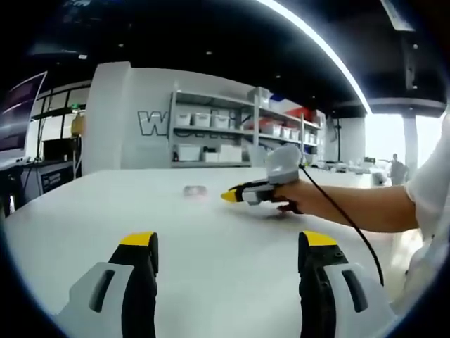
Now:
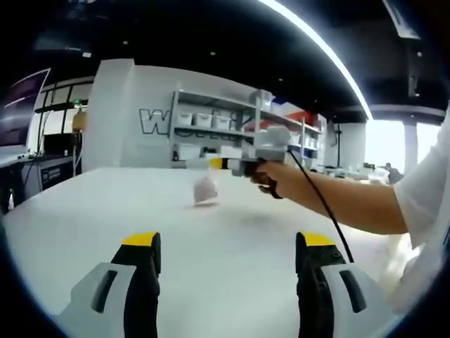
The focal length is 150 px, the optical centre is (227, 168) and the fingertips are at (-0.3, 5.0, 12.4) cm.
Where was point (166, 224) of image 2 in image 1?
[166, 224]
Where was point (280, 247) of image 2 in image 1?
[283, 246]
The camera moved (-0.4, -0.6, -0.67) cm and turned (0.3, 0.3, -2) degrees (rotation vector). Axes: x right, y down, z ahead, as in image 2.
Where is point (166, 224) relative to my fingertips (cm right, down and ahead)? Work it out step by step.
Same point in image 1: (166, 224)
Lens distortion: too large to triangulate
Depth ≈ 26.3 cm
Right of the camera ≈ -11.9 cm
Down from the camera ≈ 10.9 cm
From the fingertips = (right, down, depth) - fingertips = (-11.9, 10.9, 26.3) - (-0.3, 5.0, 12.4) = (-11.6, 5.9, 13.9) cm
If I closed now, would that point be between the fingertips? no
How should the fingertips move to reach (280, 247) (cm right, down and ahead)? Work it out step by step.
Same point in image 1: (283, 246)
Lens distortion: too large to triangulate
Depth ≈ 21.1 cm
Right of the camera ≈ 8.8 cm
Down from the camera ≈ 13.0 cm
From the fingertips = (right, down, depth) - fingertips = (8.8, 13.0, 21.1) - (-0.3, 5.0, 12.4) = (9.1, 8.0, 8.7) cm
If I closed now, would that point be between the fingertips? no
